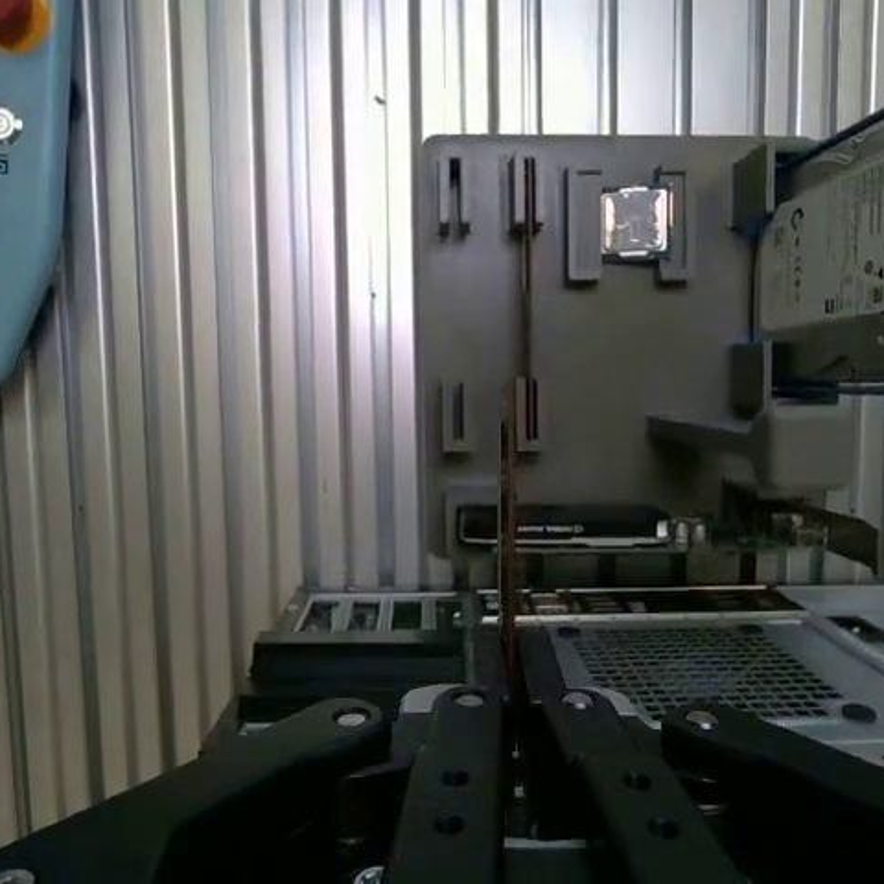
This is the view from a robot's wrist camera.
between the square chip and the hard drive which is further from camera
The square chip
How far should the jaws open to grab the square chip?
Around 3.3 cm
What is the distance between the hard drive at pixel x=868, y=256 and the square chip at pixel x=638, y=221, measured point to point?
Around 11.4 cm
